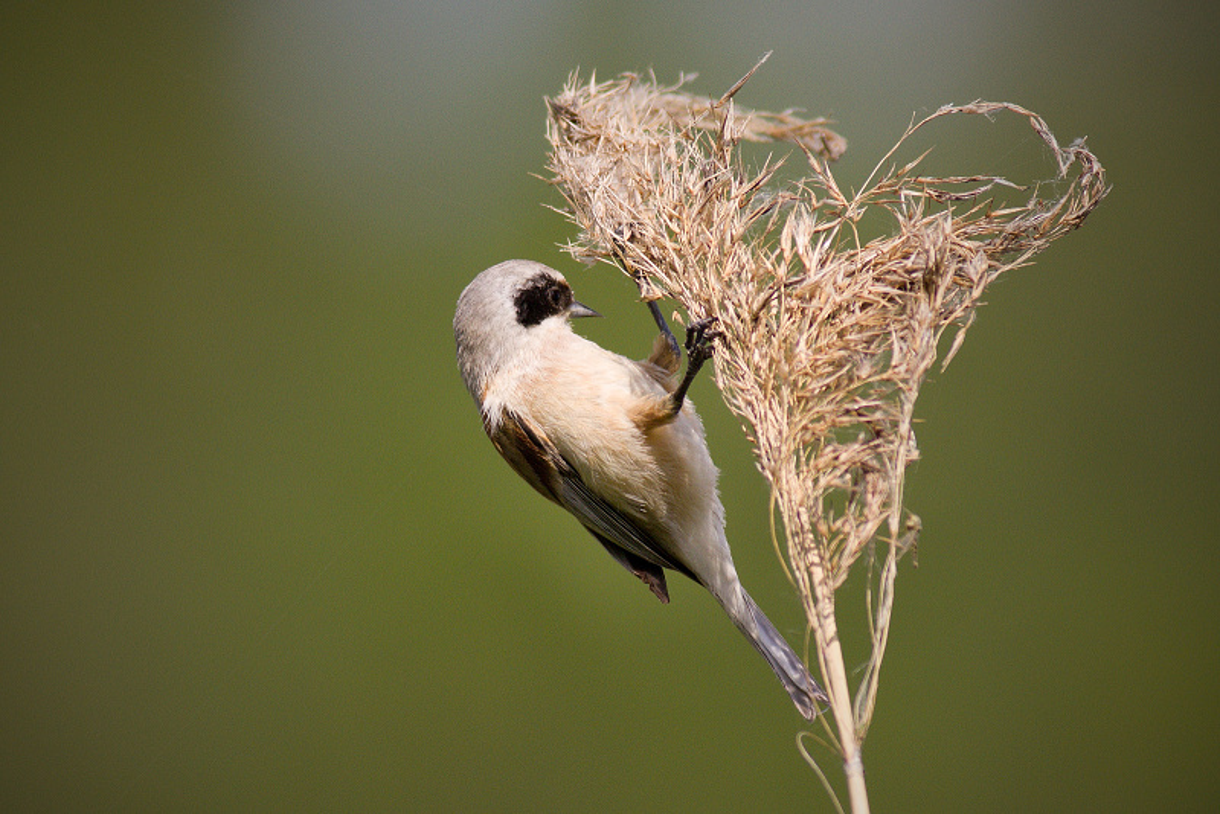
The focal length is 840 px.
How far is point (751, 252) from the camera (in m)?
0.142
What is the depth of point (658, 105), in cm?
16.8
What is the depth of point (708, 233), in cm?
14.1
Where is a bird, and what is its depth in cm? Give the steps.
Pixel: (609, 438)
Edge pixels: (481, 273), (819, 698)
Size in the image = sqrt((819 - 481)^2 + (698 - 273)^2) = 543 px
Real size: about 11.7 cm
Distance from the camera = focal length * real size / size in the image = 840 * 11.7 / 543 = 18.1 cm
